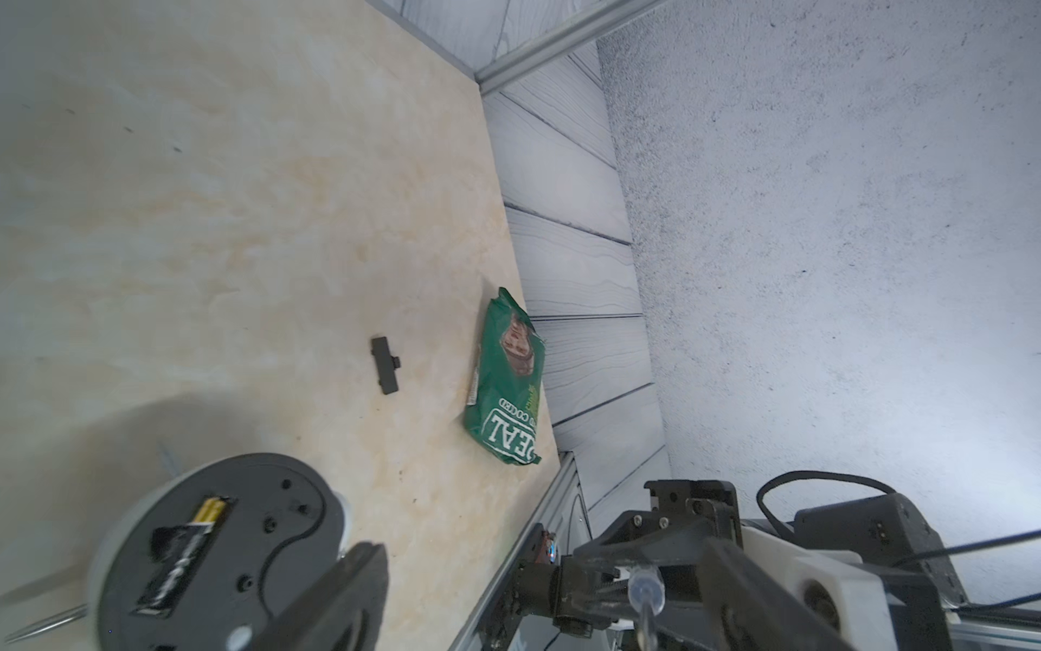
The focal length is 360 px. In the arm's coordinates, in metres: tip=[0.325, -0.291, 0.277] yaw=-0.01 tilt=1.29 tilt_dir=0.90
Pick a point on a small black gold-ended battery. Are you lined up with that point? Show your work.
Small black gold-ended battery: at (188, 543)
Going straight down, the gripper lands at: (152, 529)
Offset right in the picture ≈ 0.017 m
Offset up in the picture ≈ -0.008 m
Picture right, in the arm's axes = (cos(yaw), sin(yaw)) = (cos(-0.01), sin(-0.01)) = (1.000, -0.010)
Picture up, in the arm's axes = (-sin(yaw), cos(yaw)) = (0.010, 1.000)
Move = offset right × picture right + offset up × picture up = 0.017 × (1.000, -0.010) + (-0.008) × (0.010, 1.000) = (0.017, -0.008) m
Goal = tip + move = (0.325, -0.291) + (0.017, -0.008) = (0.342, -0.299) m
Distance to move = √(0.017² + (-0.008)²) = 0.019 m
Lined up (within 0.02 m)? 0.019 < 0.02, so yes
